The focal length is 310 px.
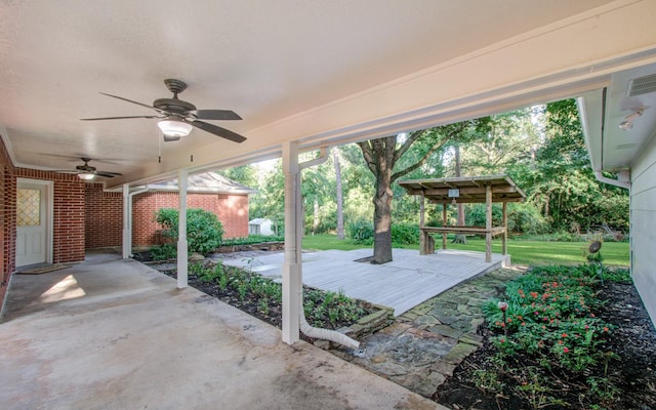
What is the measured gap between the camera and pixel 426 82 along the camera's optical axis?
7.89 feet

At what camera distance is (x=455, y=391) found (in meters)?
2.68

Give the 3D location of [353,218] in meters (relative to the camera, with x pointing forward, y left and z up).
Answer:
(19.98, -1.64, -0.90)

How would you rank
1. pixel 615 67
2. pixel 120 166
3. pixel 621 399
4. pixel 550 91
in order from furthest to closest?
pixel 120 166, pixel 621 399, pixel 550 91, pixel 615 67

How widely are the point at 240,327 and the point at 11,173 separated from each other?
7040 mm

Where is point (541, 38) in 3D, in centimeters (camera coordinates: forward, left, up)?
(186, -130, 101)

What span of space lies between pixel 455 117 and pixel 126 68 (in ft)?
8.65

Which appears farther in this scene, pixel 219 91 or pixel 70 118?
pixel 70 118

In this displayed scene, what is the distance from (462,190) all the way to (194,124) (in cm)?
814

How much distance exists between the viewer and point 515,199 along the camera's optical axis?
388 inches

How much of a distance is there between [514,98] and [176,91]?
2.72 m

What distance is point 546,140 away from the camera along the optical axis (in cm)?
1582

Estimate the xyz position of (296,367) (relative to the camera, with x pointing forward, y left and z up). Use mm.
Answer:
(3041, 310, -1612)

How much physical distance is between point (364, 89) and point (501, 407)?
9.50 feet

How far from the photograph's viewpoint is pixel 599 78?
177cm

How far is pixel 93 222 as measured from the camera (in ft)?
37.4

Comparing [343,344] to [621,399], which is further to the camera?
[343,344]

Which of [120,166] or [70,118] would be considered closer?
[70,118]

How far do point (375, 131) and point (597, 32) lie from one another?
1.67 metres

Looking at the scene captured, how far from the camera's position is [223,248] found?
35.9ft

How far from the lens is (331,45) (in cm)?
208

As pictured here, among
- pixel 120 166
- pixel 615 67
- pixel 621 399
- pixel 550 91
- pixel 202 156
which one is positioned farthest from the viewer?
pixel 120 166

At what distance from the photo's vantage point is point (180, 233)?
623 centimetres
